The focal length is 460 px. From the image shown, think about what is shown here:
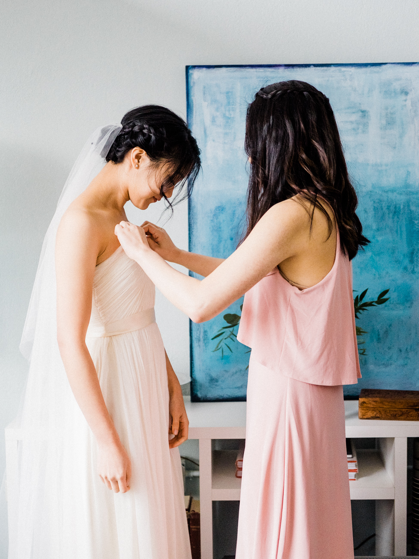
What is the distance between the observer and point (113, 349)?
3.80 ft

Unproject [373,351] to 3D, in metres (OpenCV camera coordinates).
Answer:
(0.73, 0.32, 2.03)

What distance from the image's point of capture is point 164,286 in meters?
1.02

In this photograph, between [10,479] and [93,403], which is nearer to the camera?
[93,403]

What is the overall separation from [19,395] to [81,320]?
1.31m

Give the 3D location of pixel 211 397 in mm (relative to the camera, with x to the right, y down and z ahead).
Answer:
(10, 530, 2066)

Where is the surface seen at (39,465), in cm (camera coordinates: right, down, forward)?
(-43, 47, 116)

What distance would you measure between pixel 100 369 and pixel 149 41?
1.49 m

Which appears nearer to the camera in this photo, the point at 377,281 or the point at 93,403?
the point at 93,403

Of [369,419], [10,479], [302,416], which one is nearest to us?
[302,416]

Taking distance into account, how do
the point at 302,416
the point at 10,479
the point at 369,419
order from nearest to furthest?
the point at 302,416 → the point at 10,479 → the point at 369,419

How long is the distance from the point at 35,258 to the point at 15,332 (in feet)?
1.14

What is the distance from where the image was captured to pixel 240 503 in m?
1.09

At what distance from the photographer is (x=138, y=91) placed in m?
1.99

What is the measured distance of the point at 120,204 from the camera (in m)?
1.24

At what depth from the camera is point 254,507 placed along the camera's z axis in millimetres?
1049

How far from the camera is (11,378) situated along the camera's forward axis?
6.89 feet

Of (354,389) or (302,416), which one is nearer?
(302,416)

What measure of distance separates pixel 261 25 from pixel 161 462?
1.76m

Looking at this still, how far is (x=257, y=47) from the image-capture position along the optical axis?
1964mm

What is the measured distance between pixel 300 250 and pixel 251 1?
4.85 feet

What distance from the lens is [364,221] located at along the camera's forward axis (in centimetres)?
200

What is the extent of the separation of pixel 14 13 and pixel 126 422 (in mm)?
1831
